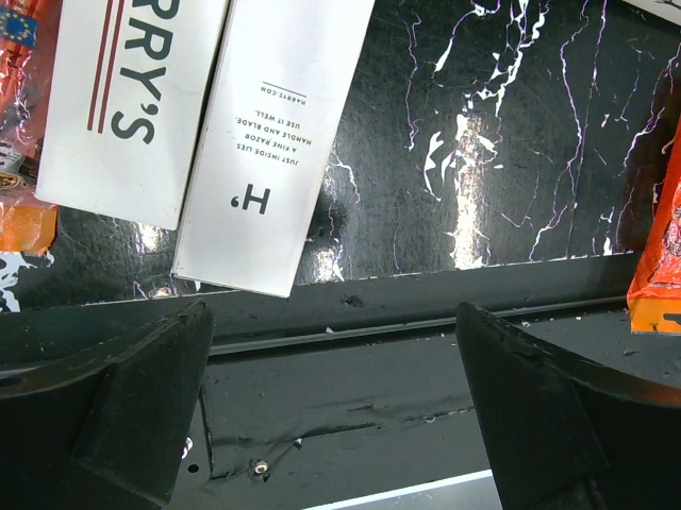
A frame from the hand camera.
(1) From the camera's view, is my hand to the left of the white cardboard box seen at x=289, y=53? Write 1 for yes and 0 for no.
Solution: 0
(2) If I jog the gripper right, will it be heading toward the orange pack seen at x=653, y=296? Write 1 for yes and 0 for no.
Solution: 1
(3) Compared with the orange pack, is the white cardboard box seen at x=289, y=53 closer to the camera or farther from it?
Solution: closer
